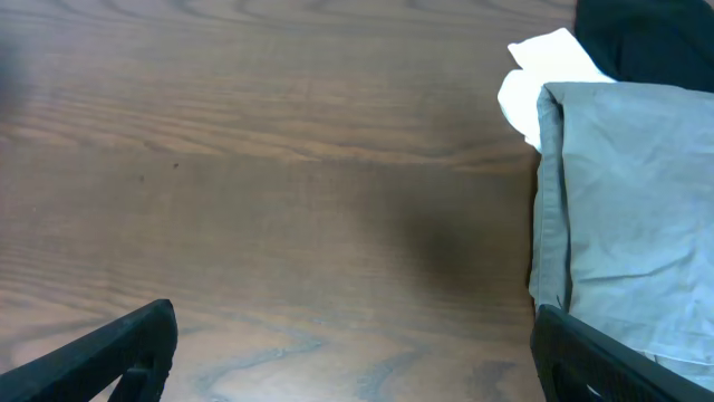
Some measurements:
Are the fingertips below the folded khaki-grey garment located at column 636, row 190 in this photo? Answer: Yes.
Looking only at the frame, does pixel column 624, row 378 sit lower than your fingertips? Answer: Yes.
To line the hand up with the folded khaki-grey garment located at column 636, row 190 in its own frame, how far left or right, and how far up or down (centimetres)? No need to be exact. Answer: 23 centimetres to the right, then 4 centimetres down.
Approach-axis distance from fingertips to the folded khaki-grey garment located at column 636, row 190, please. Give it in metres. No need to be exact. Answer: 0.20 metres.
